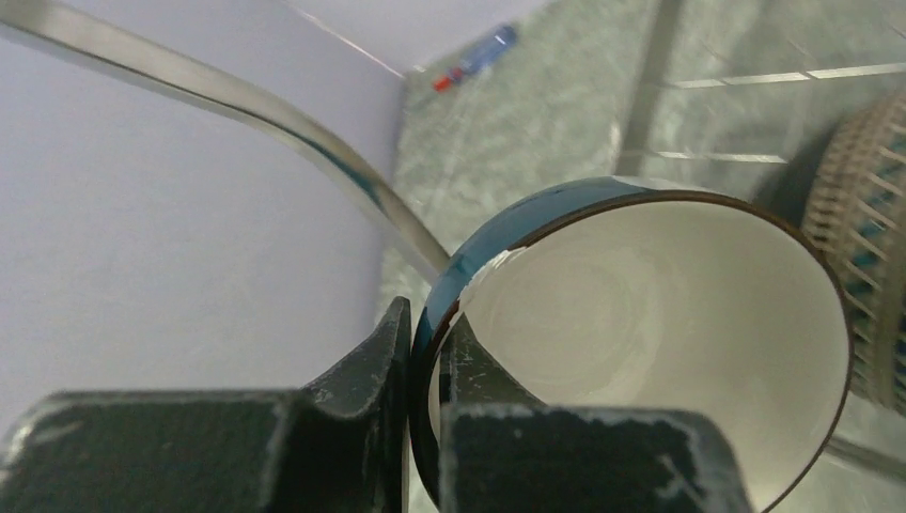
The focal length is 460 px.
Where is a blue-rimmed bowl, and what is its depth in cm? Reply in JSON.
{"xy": [646, 298], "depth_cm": 15.7}
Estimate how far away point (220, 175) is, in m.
0.445
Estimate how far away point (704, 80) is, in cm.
30.5
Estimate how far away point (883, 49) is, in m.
0.240
